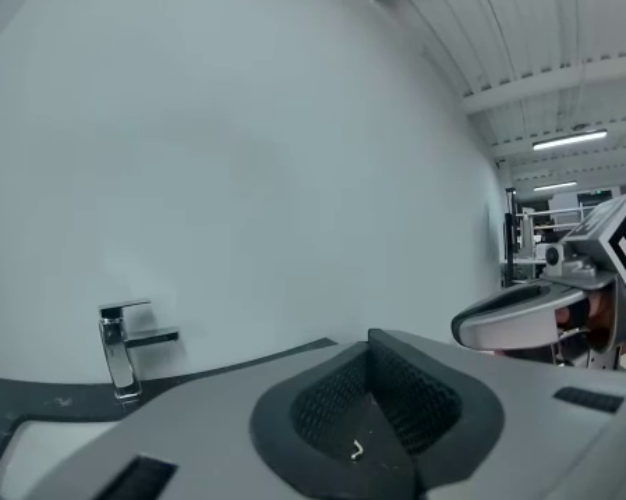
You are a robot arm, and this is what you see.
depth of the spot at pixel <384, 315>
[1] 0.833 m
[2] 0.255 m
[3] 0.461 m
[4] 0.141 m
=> [1]
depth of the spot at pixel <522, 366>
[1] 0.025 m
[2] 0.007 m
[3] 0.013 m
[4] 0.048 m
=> [4]
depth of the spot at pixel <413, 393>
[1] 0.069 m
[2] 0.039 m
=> [1]
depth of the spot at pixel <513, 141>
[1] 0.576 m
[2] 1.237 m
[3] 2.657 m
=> [3]
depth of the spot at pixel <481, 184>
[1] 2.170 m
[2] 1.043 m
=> [1]
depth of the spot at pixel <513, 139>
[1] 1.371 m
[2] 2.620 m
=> [2]
